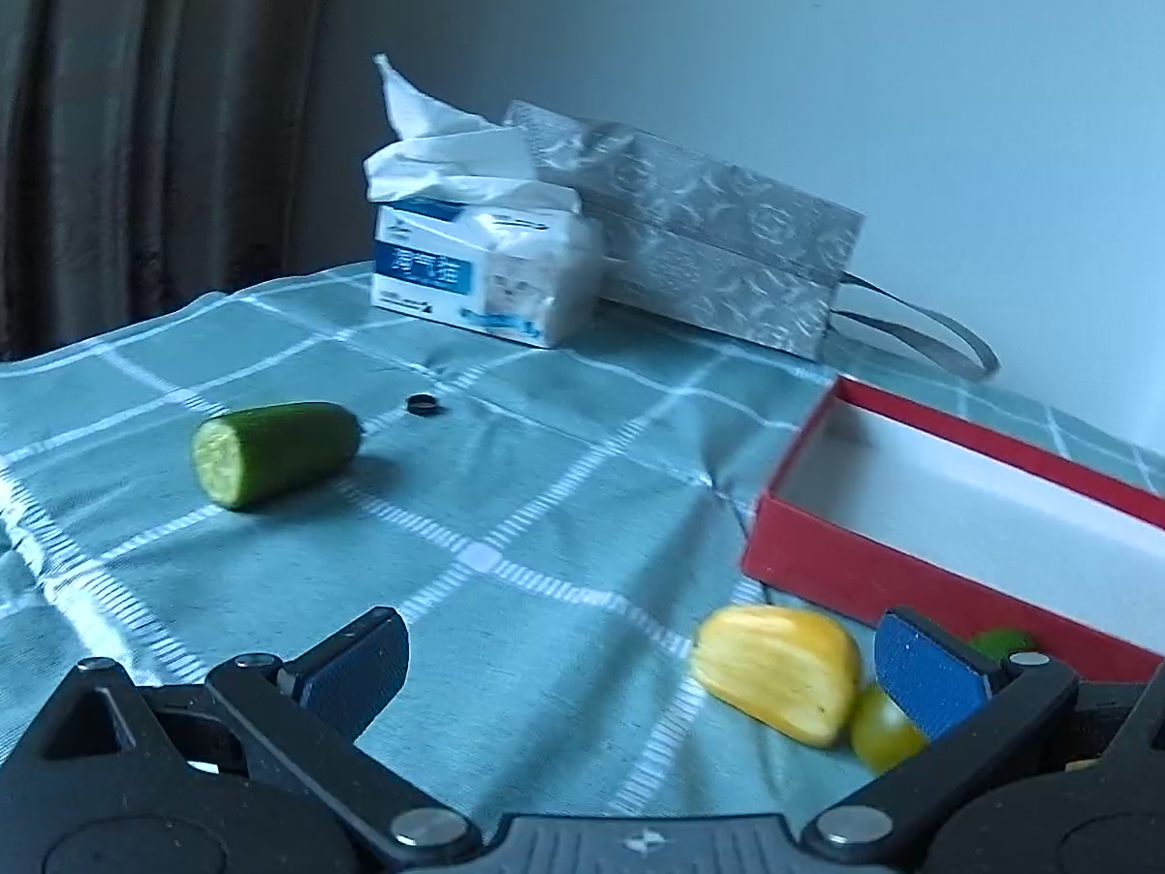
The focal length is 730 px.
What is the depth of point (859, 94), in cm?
71.6
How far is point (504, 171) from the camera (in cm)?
43.0
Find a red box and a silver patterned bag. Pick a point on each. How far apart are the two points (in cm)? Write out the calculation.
Red box: at (891, 500), depth ~ 35.4 cm
Silver patterned bag: at (718, 247), depth ~ 52.7 cm
Offset in the image plane ~ 18.8 cm
Depth offset = 52.7 - 35.4 = 17.3 cm
Total distance = sqrt(offset in the image plane**2 + depth offset**2) = sqrt(18.8**2 + 17.3**2) = 25.5 cm
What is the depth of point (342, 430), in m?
0.269
